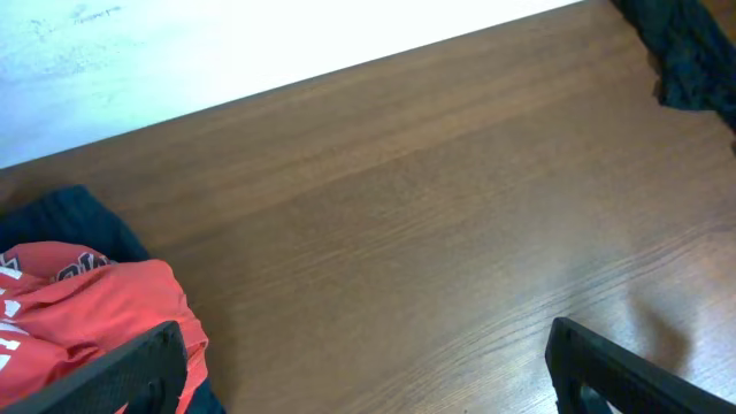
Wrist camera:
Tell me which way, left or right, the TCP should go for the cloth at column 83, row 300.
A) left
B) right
A) left
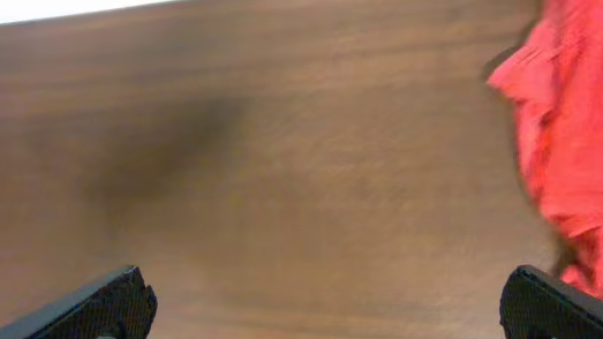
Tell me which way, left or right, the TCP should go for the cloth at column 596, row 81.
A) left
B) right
B) right
